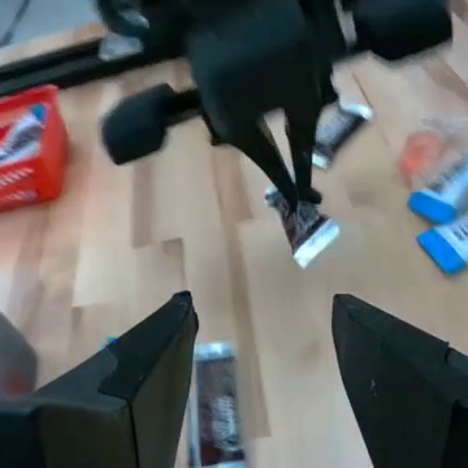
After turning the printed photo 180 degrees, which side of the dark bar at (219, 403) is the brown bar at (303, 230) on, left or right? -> left
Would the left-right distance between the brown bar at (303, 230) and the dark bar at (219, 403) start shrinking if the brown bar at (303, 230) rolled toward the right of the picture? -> no
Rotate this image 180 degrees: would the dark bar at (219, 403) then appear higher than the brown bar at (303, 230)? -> yes
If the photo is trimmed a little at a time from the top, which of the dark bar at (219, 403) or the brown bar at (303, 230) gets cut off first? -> the brown bar
